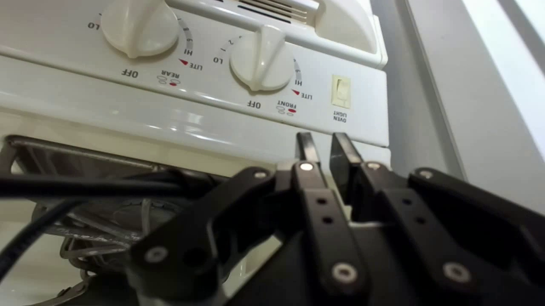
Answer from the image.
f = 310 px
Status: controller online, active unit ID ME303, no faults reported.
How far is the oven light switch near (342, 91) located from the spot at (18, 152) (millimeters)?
247

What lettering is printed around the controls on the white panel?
The printed words include OFF, LO, HI, LITE, REAR, FRONT and OVEN LIGHT.

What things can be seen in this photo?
A white stove with two knobs and a small pale switch, a burner area, black cables and a black gripper are in view.

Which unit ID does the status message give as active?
The active unit ID is ME303.

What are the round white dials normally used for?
Controlling the stove burners

